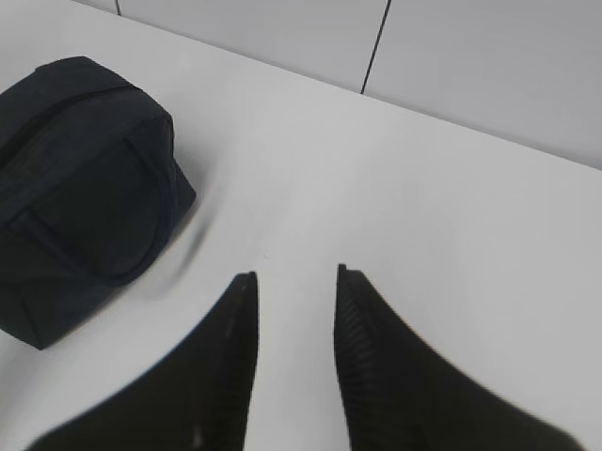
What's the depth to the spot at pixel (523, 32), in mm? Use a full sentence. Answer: From where the picture was taken, the spot at pixel (523, 32) is about 555mm away.
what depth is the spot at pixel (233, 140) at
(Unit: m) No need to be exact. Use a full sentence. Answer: The spot at pixel (233, 140) is at a depth of 0.65m.
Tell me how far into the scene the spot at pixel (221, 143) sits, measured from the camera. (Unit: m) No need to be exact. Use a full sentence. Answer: Looking through the camera, the spot at pixel (221, 143) is about 0.64m away.
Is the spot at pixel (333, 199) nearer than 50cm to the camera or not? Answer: no
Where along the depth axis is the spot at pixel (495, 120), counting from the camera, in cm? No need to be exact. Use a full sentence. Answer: Seen from the camera, the spot at pixel (495, 120) lies at a depth of 67cm.
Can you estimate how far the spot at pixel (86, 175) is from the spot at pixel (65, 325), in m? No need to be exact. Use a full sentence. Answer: Taking depth into account, the spot at pixel (65, 325) and the spot at pixel (86, 175) are 0.17m apart.
